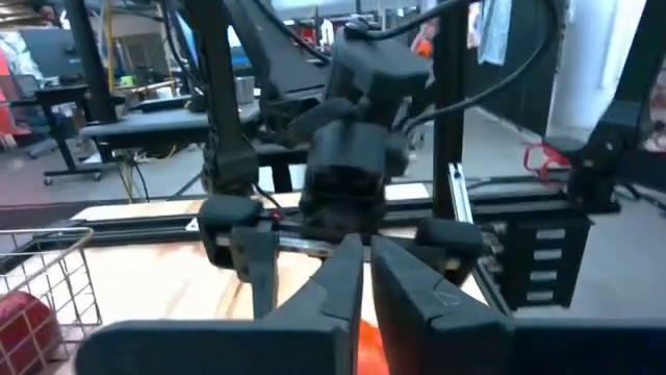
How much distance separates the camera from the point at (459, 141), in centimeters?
50.8 cm
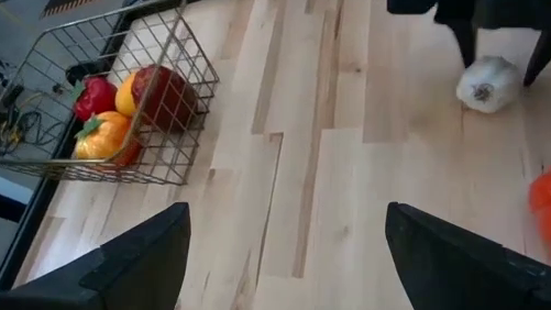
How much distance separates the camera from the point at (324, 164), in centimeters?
36.4 cm
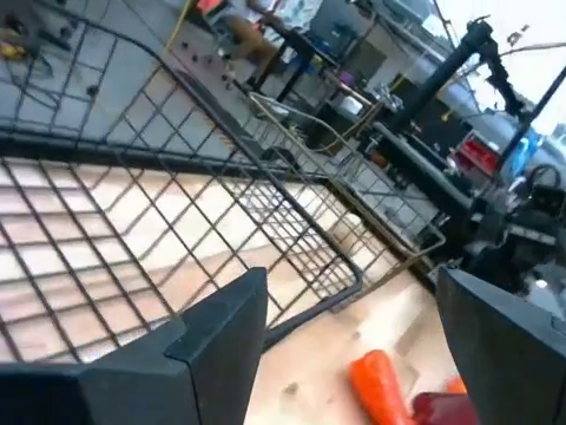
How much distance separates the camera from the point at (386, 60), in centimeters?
426.7 cm
